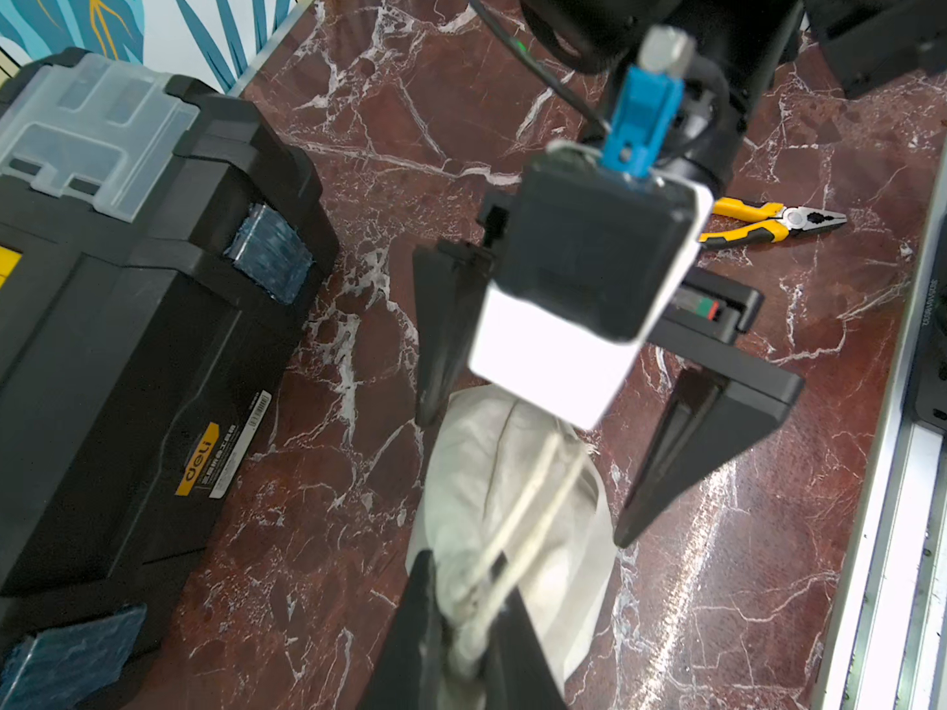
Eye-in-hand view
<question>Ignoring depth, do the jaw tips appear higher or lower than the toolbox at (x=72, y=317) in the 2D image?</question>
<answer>Lower.</answer>
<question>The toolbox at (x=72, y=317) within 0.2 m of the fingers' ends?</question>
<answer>No.</answer>
